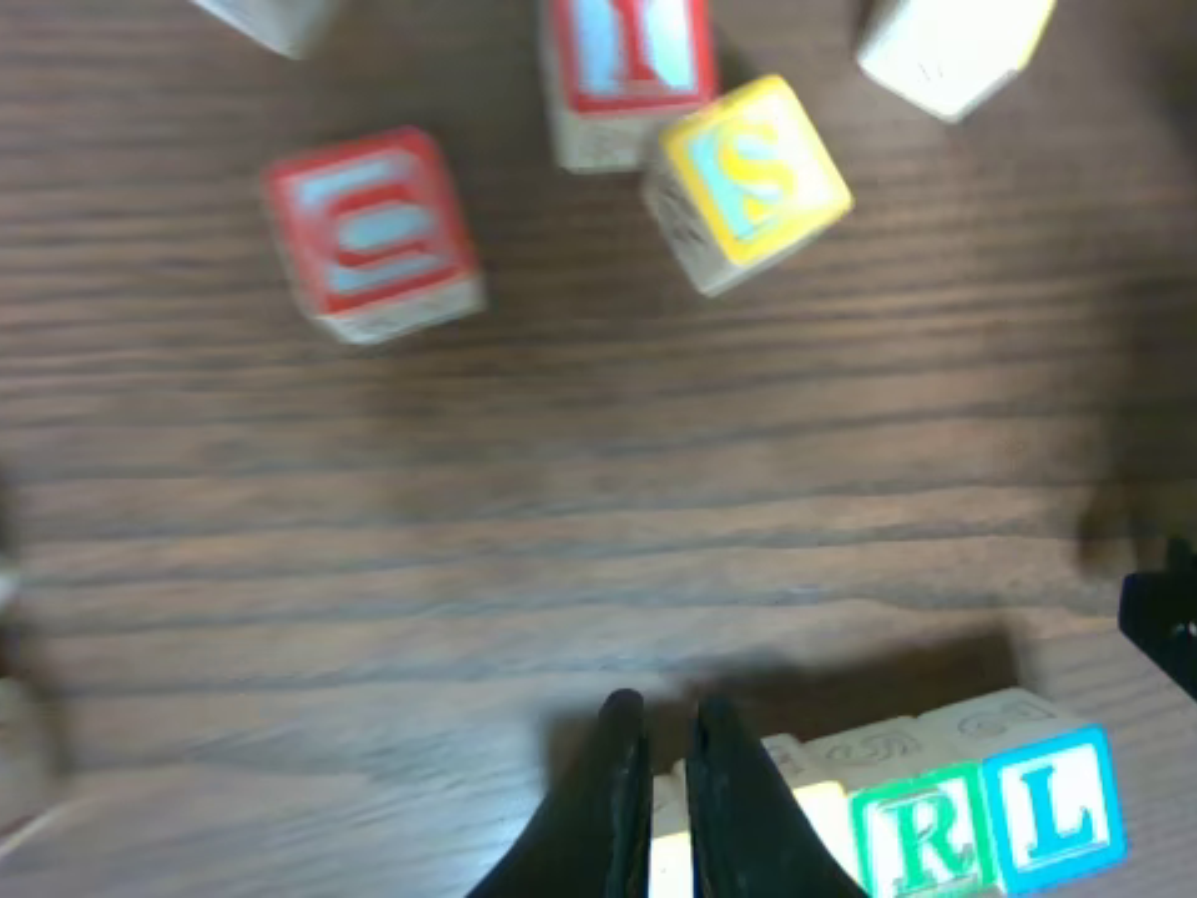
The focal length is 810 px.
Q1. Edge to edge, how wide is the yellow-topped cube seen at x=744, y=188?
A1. 37 mm

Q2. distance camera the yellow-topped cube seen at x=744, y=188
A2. 162 mm

